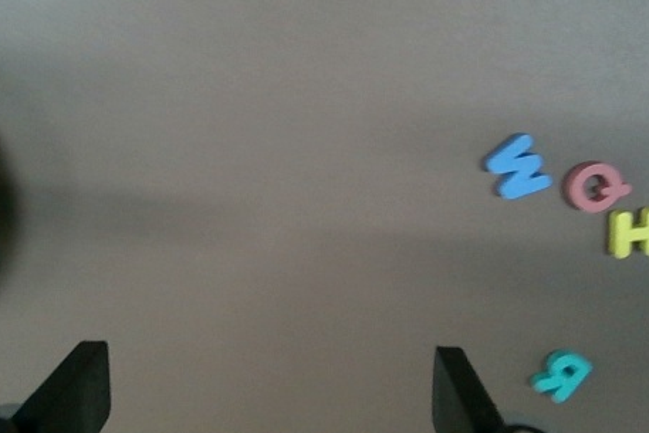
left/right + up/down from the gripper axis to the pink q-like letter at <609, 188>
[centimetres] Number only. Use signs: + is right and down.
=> (20.7, -3.0)
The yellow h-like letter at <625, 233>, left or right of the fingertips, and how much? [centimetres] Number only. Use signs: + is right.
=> 22.0
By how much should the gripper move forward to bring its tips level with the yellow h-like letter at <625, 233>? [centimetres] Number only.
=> 19.7
